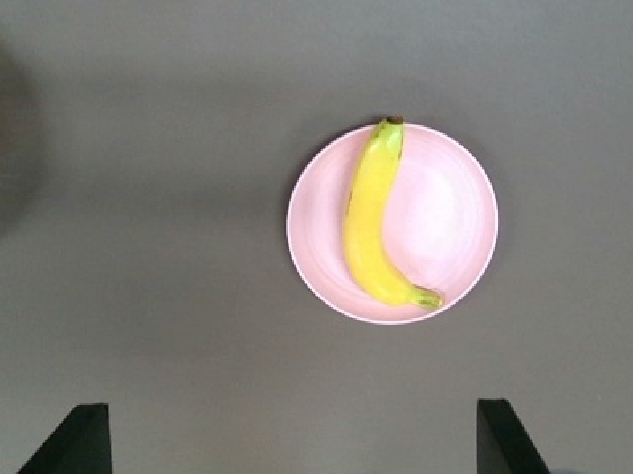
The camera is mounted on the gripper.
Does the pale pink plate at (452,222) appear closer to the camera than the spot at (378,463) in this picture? Yep.
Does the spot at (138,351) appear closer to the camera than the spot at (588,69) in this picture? Nope.
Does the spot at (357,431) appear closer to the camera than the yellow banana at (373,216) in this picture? Nope.
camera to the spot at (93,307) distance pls Around 638 millimetres.
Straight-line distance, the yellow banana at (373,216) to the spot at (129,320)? Around 273 millimetres.
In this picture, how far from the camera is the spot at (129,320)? Around 642 millimetres.
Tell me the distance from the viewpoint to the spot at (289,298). Around 630 millimetres.
